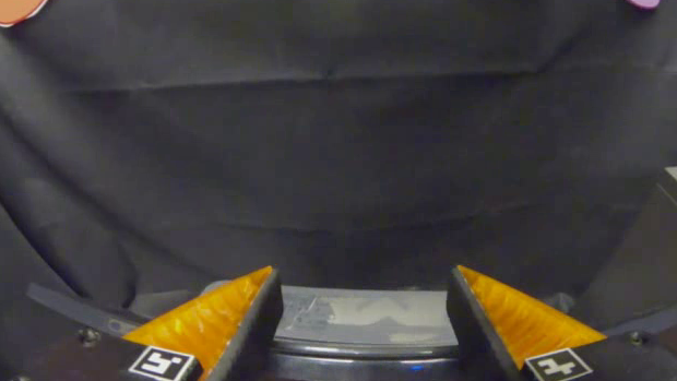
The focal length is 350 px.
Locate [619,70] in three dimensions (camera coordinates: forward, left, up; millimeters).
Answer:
(410, -467, 209)

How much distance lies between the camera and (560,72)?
0.423 meters

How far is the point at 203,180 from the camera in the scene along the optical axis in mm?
572

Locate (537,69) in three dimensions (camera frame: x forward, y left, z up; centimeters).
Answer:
(42.1, -28.8, 19.3)

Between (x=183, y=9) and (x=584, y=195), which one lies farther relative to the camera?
(x=584, y=195)

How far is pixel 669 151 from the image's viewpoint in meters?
0.510

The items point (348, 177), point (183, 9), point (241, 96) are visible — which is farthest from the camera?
point (348, 177)

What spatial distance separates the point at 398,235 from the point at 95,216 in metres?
0.662

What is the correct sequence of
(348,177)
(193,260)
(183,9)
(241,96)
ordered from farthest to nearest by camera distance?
1. (193,260)
2. (348,177)
3. (241,96)
4. (183,9)

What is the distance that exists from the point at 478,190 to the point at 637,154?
1.224 feet

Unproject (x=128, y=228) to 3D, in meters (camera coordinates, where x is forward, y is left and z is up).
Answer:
(0.677, 0.466, -0.116)

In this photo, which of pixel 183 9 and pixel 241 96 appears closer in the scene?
pixel 183 9

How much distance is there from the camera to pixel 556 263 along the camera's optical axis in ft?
2.416

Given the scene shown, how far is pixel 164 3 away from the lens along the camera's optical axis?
1.181 feet

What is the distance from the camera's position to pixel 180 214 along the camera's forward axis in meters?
0.635

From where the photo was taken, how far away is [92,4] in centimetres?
34.6

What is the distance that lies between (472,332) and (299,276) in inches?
26.56

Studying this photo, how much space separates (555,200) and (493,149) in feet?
0.728

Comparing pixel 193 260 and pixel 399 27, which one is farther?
pixel 193 260

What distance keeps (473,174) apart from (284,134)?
0.313 m

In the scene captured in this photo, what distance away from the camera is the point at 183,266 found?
2.485ft

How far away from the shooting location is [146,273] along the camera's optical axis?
798 mm

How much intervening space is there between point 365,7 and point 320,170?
0.947 ft
